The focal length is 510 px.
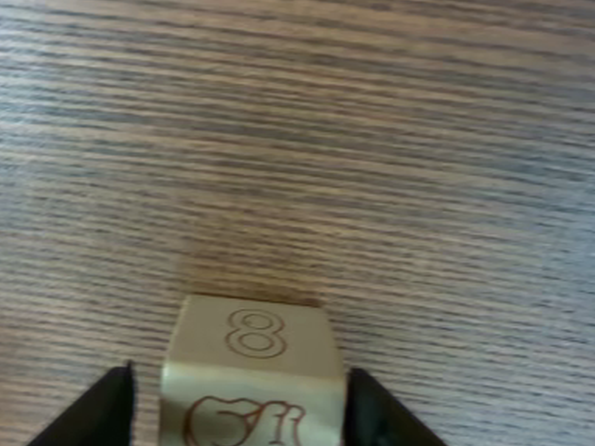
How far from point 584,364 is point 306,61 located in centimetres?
9.0

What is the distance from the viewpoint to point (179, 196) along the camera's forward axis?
0.337 feet

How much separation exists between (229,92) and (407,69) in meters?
0.035

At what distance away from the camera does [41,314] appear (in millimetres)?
108

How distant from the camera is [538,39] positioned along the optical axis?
10.0 cm

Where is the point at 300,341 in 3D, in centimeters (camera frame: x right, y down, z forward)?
(0.0, 2.1, 9.3)

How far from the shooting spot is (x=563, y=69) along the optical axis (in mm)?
102

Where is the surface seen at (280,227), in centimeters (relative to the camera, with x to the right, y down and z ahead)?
(-0.4, 0.1, 10.6)

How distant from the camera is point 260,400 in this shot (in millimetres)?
81

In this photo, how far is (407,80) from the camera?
0.328 feet

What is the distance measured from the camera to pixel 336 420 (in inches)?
3.25

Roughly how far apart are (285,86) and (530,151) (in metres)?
0.051

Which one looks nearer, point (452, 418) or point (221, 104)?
point (221, 104)

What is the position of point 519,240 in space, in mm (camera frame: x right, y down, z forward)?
(46, 3, 111)

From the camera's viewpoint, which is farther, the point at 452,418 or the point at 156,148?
the point at 452,418

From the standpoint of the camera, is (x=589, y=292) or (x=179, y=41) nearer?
(x=179, y=41)

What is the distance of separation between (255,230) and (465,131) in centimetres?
4.6

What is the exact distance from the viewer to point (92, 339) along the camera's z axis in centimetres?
11.0

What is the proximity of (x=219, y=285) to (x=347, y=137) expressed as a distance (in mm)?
41

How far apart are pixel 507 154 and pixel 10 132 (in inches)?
3.97

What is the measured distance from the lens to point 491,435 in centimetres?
12.3
